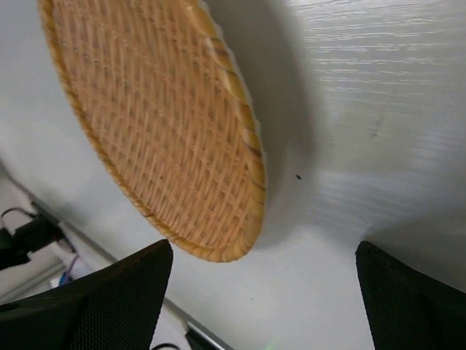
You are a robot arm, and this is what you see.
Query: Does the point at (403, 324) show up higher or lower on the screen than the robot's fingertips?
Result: In the picture, the point at (403, 324) appears lower than the robot's fingertips.
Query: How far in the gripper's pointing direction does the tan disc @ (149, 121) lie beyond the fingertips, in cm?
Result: Roughly 7.5 centimeters.
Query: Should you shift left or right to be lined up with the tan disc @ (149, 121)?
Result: Left for the tan disc @ (149, 121).
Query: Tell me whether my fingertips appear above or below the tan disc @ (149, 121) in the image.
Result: In the image, the fingertips are below the tan disc @ (149, 121).
